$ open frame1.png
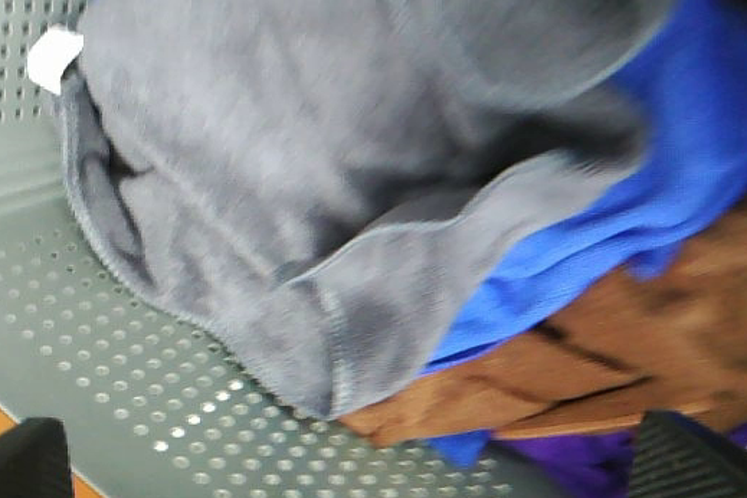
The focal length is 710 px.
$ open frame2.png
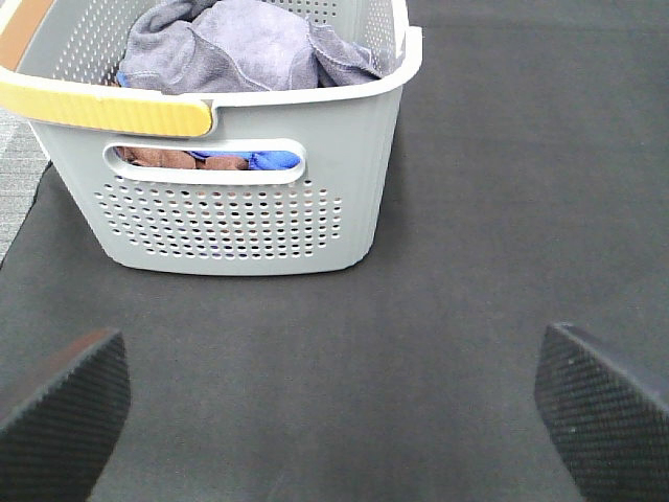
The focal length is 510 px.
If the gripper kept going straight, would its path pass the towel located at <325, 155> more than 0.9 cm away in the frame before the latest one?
yes
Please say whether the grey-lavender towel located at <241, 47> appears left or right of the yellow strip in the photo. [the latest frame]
right
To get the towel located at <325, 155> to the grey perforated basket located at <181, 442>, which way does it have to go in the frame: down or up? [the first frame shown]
down
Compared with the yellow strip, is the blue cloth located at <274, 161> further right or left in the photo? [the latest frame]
right
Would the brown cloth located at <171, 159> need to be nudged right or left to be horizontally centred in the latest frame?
right
